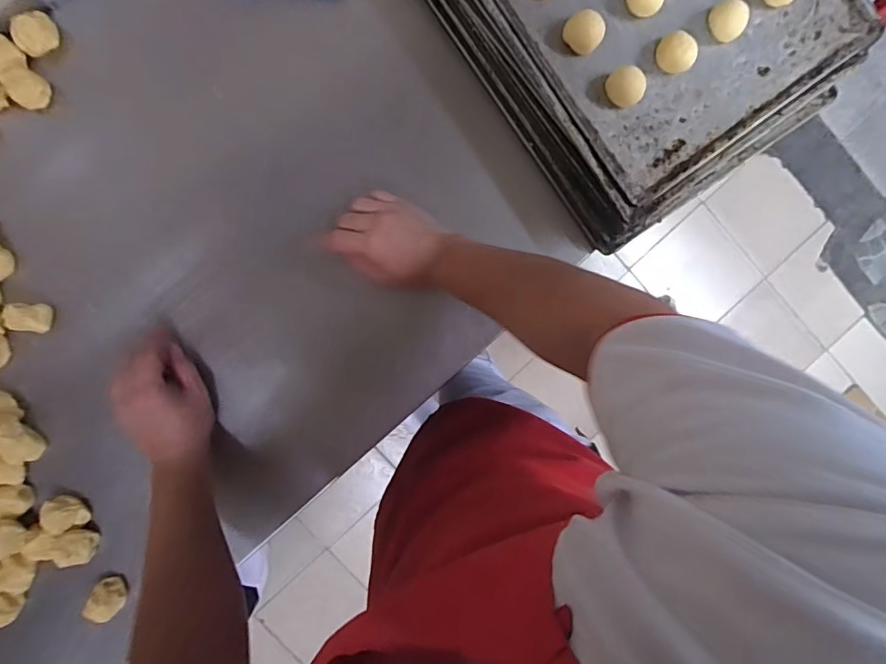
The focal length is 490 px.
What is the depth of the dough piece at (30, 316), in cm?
54.7
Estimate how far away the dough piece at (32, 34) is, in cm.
52.5
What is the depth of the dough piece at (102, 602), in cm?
56.8
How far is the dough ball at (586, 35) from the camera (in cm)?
50.8
